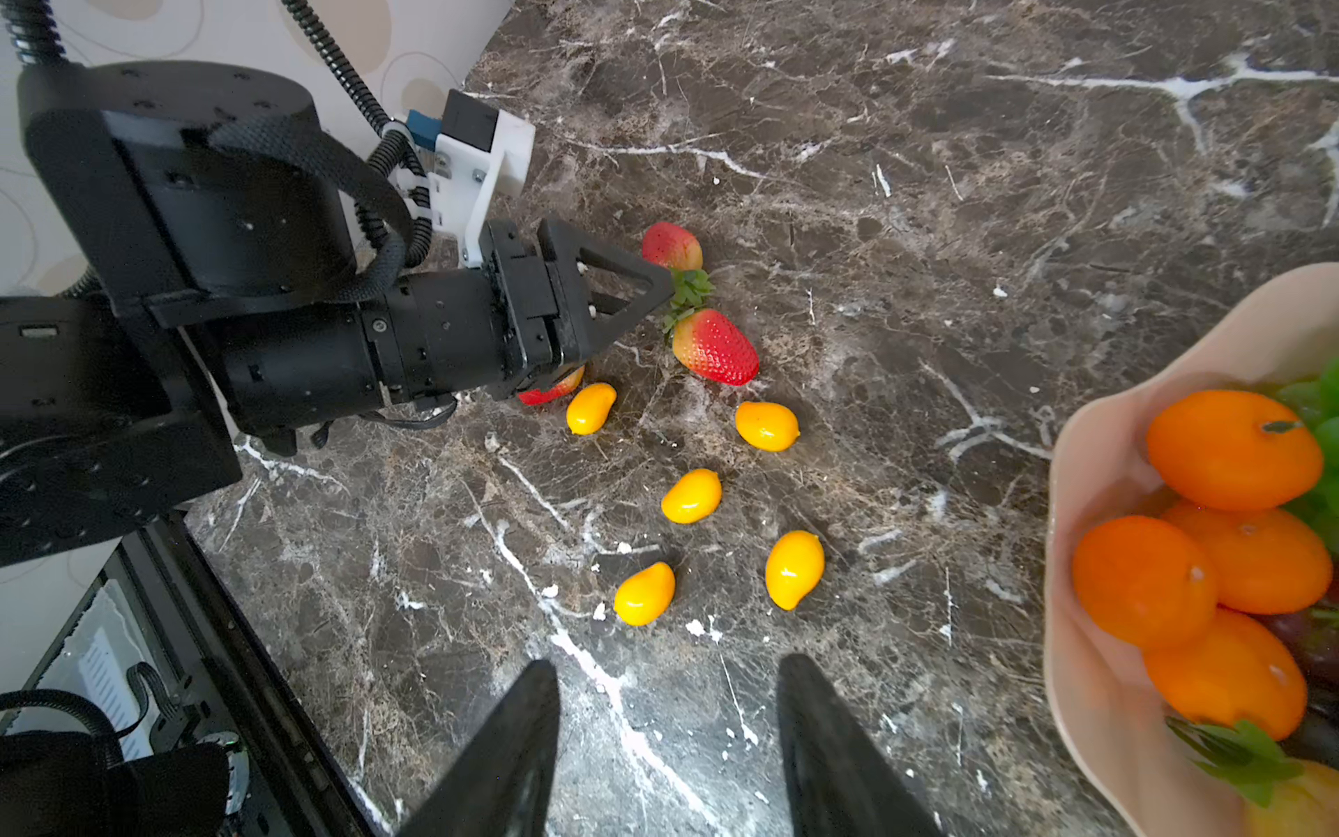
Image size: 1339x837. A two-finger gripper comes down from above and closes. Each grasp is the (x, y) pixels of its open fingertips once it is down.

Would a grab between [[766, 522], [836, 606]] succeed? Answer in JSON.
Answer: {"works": true}

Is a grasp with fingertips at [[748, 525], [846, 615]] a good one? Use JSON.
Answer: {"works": true}

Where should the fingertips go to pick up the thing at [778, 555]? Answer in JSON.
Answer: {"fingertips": [[763, 531], [828, 607]]}

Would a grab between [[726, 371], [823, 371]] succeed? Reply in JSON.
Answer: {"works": false, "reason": "misses"}

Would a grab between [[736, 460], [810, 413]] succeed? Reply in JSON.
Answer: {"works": true}

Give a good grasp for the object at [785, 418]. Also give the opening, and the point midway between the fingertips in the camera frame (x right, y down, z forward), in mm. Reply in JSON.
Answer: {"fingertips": [[759, 470], [775, 393]], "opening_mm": 47, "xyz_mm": [60, 10, 288]}

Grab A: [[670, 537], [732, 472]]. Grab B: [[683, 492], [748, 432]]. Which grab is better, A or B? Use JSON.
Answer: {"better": "A", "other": "finger_hits_object"}

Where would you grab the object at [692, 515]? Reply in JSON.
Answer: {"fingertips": [[674, 473], [725, 530]]}

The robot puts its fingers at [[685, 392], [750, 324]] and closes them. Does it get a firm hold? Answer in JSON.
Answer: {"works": true}

